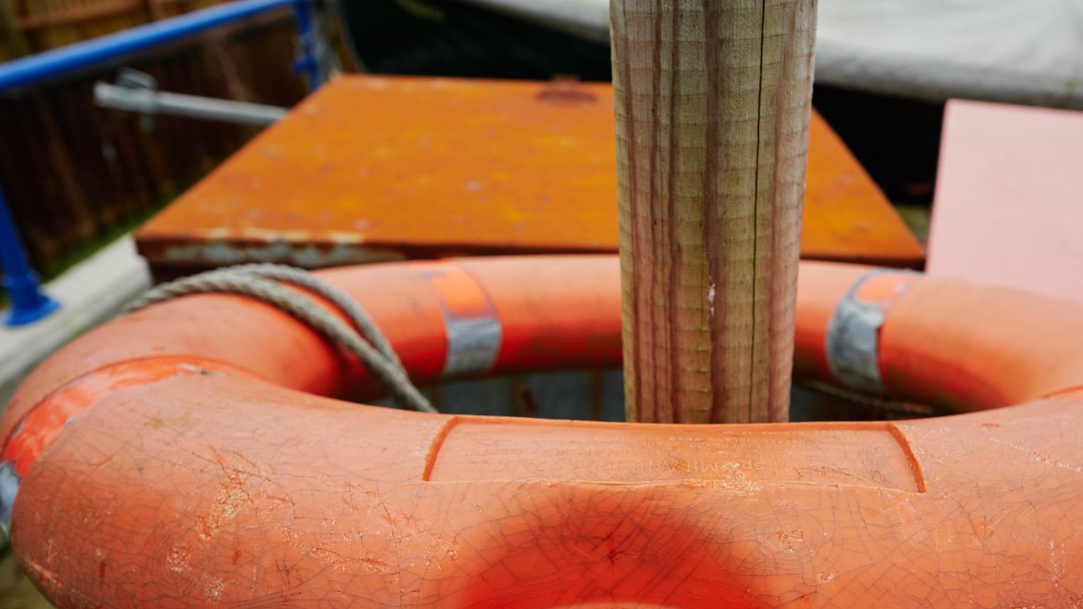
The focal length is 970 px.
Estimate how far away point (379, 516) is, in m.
0.510
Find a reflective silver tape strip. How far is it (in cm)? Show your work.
Position in the image: (857, 339)
Opposite edges: (853, 389), (861, 276)
Apparent span = sqrt((861 - 853)**2 + (389 - 276)**2) = 113 px
Actual span ~ 9.9 cm
Distance from the camera = focal length * actual span / apparent span = 970 * 9.9 / 113 = 85.0 cm
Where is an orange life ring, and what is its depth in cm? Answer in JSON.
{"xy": [645, 515], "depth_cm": 51.5}
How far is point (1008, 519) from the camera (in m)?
0.517
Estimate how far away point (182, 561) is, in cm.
51.5
